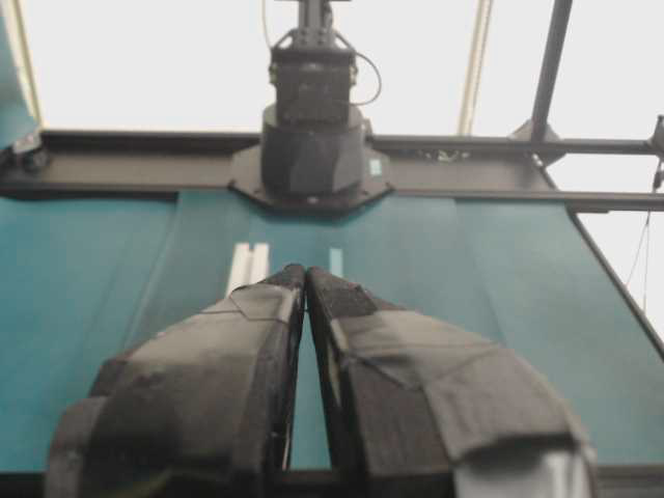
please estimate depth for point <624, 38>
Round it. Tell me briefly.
I'd say 105 cm.
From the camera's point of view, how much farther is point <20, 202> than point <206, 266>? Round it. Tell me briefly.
Depth difference is 9 cm.
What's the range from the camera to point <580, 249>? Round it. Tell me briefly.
Roughly 63 cm from the viewpoint.
